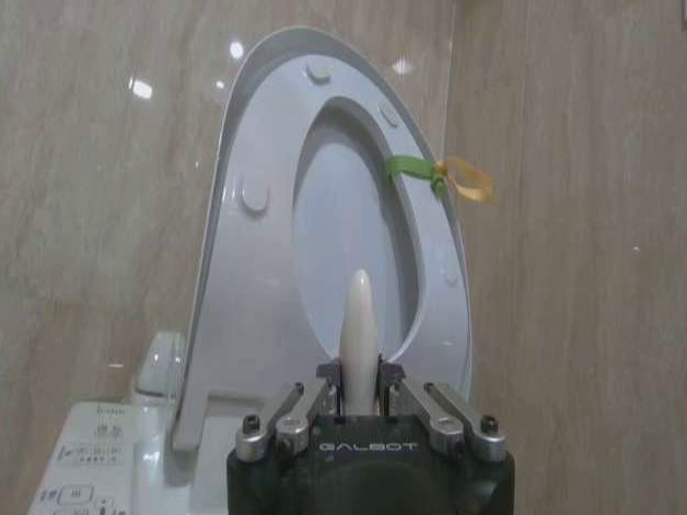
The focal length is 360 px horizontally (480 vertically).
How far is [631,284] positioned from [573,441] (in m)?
0.234

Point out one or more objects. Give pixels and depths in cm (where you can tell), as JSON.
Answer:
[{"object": "white handle", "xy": [358, 325]}, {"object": "lid", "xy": [342, 217], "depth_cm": 53.6}]

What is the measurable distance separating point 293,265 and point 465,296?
281 millimetres

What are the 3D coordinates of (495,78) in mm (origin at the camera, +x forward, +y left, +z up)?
(976, -416, 372)

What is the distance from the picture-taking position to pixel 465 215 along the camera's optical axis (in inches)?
38.51

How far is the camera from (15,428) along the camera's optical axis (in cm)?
47.7

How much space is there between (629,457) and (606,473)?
4.2cm

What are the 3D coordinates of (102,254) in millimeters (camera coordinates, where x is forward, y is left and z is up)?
(561, 385, 4)

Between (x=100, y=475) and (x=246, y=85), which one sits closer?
(x=100, y=475)

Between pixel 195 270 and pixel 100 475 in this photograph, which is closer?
pixel 100 475

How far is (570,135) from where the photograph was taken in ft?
2.496

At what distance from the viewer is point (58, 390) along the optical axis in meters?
0.505

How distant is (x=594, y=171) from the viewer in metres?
0.702

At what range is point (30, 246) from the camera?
20.27 inches

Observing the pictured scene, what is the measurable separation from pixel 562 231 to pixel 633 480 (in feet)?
1.170

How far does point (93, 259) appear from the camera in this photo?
1.816ft

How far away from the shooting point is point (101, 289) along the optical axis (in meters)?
0.552

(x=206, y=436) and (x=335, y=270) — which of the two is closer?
(x=206, y=436)
